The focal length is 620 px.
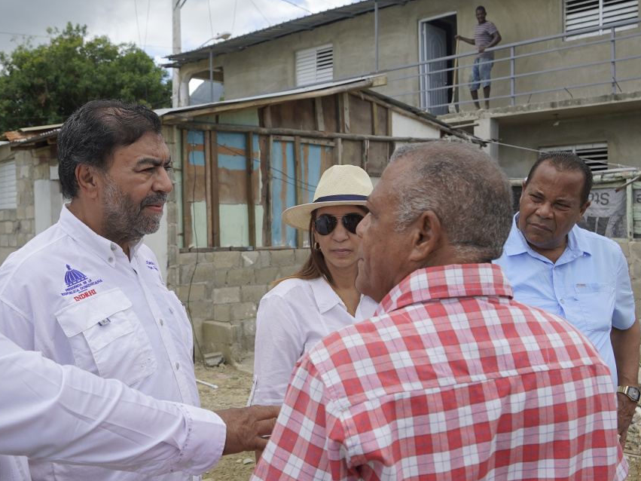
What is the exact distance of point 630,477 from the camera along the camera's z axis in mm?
5216

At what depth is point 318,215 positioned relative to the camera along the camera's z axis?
9.51 ft

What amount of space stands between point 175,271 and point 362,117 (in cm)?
449

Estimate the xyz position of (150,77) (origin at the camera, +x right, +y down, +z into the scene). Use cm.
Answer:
(-600, -575, 2162)

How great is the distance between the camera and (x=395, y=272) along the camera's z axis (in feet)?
4.72

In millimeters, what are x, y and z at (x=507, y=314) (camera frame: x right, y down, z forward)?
(393, 158, 1363)

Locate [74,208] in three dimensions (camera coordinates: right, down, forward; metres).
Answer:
(-0.89, -0.12, 2.19)

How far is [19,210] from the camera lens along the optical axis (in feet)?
34.7

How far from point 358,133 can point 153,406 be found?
9895 millimetres

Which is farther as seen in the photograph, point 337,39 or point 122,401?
point 337,39

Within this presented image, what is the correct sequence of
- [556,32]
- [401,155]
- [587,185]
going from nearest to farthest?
[401,155] < [587,185] < [556,32]

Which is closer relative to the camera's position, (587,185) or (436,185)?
(436,185)

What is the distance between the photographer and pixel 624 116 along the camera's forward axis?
13234 mm

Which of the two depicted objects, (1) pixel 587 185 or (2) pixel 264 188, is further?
(2) pixel 264 188

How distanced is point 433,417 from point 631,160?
1354 cm

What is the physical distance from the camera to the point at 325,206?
2882 mm

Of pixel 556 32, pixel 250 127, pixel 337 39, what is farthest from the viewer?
pixel 337 39

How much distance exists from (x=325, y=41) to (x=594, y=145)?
23.7ft

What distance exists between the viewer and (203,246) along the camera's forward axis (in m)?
9.13

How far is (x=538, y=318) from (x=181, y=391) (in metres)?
1.21

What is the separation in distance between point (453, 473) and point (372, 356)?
0.26 meters

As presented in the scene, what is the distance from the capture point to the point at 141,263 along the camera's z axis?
7.72 ft

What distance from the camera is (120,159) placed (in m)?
2.19
